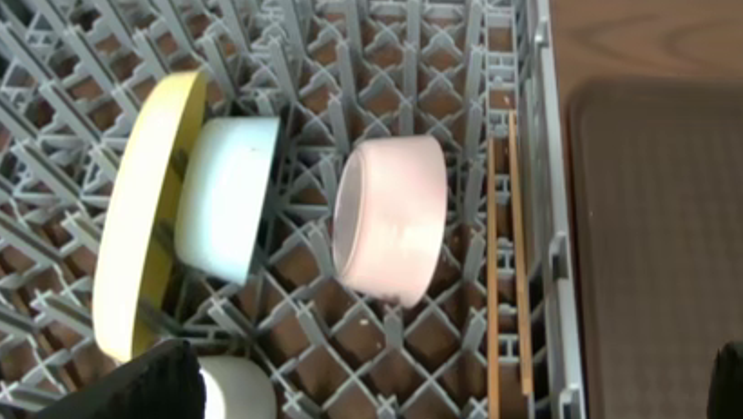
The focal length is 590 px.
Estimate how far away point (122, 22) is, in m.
0.53
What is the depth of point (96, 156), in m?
0.48
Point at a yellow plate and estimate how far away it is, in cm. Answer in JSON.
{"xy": [136, 256], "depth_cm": 28.9}
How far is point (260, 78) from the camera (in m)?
0.53
